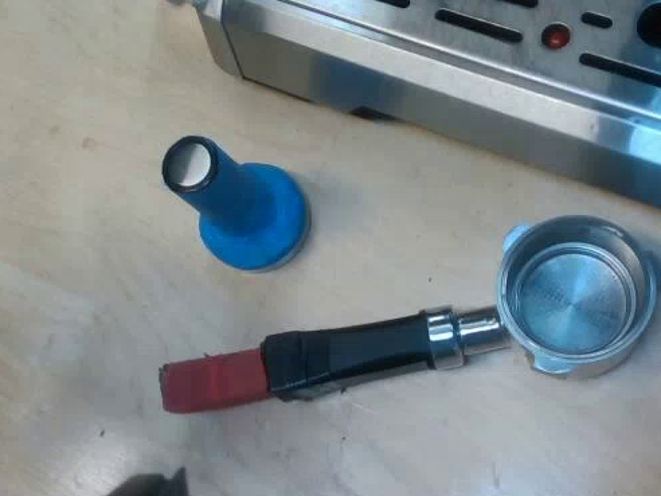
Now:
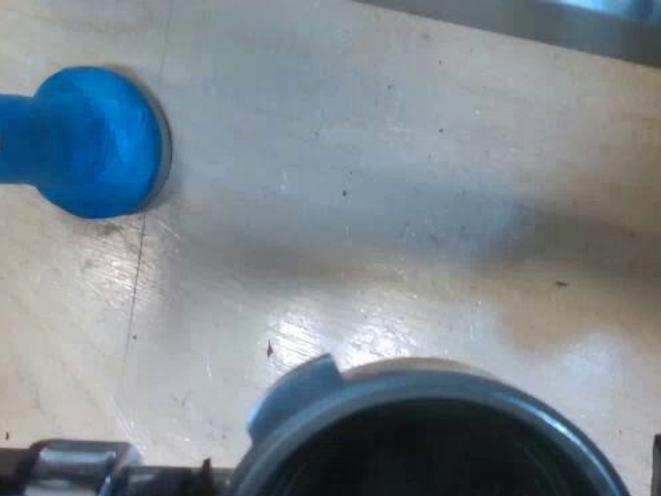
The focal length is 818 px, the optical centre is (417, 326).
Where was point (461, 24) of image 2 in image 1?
[535, 180]
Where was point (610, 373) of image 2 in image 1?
[614, 439]
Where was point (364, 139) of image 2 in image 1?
[453, 244]
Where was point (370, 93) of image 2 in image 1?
[463, 214]
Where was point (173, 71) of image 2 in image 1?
[324, 182]
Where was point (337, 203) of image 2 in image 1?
[423, 285]
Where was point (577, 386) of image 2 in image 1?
[586, 447]
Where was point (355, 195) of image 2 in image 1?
[438, 281]
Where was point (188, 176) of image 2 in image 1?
[315, 253]
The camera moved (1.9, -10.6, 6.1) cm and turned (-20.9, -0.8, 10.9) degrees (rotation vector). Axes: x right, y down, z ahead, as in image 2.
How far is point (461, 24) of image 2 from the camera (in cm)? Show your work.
Match in image 1: (535, 180)
Lens distortion: small
Corrected for the turn = (535, 180) rotated by (20.9, 0.8, -10.9) degrees = (500, -190)
Shift in y = -190 − 24 = -214 px
Pixels from centre = -190 − 326 = -516 px
Depth = (focal length × move down − pixels from centre × move ahead) ÷ shift = (818 × (-10.6) − (-516) × 6.1) ÷ (-214) = (-8670.8 − (-3147.6)) ÷ (-214) = -5523.2 ÷ (-214) = 25.8 cm
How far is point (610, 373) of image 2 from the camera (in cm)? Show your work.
Match in image 1: (614, 439)
Lens distortion: small
Corrected for the turn = (614, 439) rotated by (20.9, 0.8, -10.9) degrees = (621, 96)
Shift in y = 96 − 373 = -277 px
Pixels from centre = 96 − 326 = -230 px
Depth = (focal length × move down − pixels from centre × move ahead) ÷ shift = (818 × (-10.6) − (-230) × 6.1) ÷ (-277) = (-8670.8 − (-1403)) ÷ (-277) = -7267.8 ÷ (-277) = 26.2 cm
